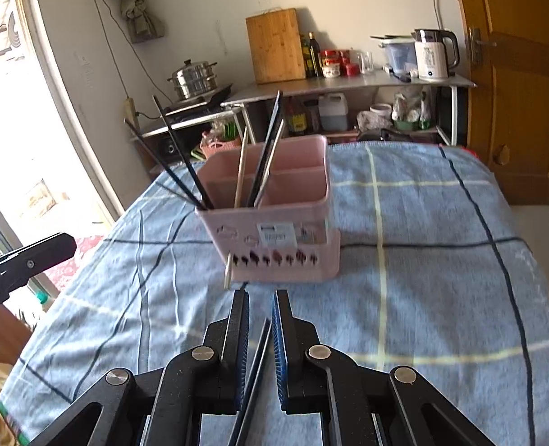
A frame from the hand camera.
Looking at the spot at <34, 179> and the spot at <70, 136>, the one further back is the spot at <34, 179>.
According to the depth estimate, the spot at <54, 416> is 8 inches from the camera.
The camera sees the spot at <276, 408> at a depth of 8 inches.
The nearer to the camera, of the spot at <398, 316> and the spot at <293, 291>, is the spot at <398, 316>.
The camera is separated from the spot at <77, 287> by 16 inches.
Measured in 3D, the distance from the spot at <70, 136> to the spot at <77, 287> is 47 inches.
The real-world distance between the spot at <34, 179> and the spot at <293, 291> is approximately 171 inches.
